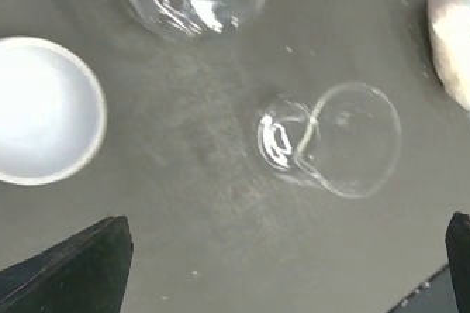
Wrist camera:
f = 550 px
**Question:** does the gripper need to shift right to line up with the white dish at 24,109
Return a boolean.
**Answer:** false

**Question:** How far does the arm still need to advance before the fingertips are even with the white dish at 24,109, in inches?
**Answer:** 3.7 inches ahead.

